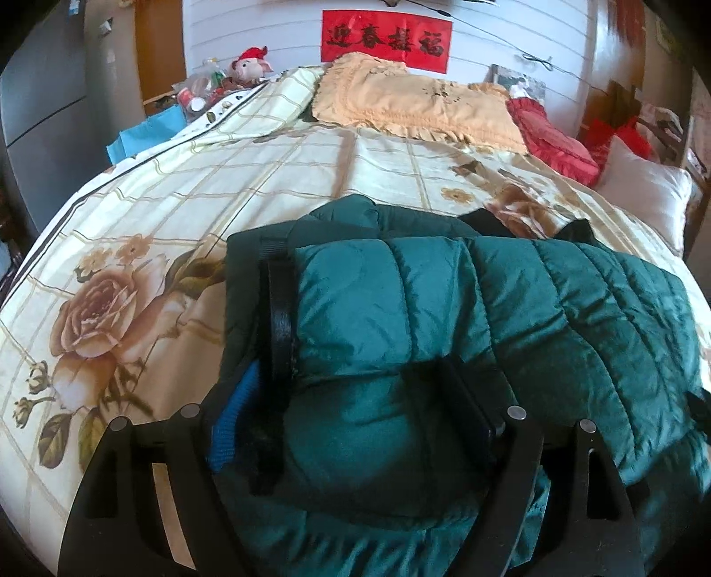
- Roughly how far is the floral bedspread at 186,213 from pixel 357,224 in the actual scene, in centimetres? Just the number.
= 22.9
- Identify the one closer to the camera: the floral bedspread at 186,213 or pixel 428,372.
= pixel 428,372
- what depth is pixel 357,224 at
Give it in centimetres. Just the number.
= 18.1
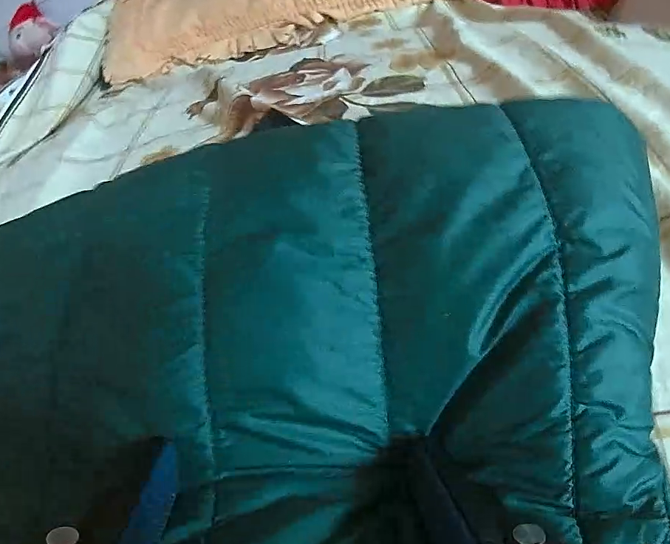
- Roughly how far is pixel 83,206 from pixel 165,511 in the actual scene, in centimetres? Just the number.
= 12.0
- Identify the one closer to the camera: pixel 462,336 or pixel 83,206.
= pixel 462,336
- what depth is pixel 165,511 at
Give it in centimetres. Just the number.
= 8.5
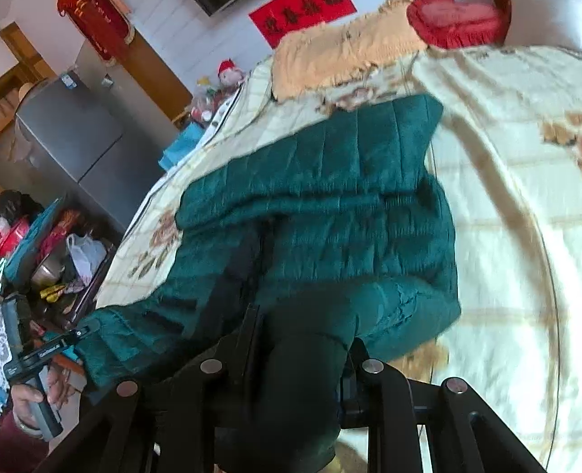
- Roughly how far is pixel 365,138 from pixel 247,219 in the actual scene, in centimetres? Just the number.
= 19.2
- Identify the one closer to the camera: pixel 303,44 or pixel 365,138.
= pixel 365,138
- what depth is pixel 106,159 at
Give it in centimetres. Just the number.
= 150.6
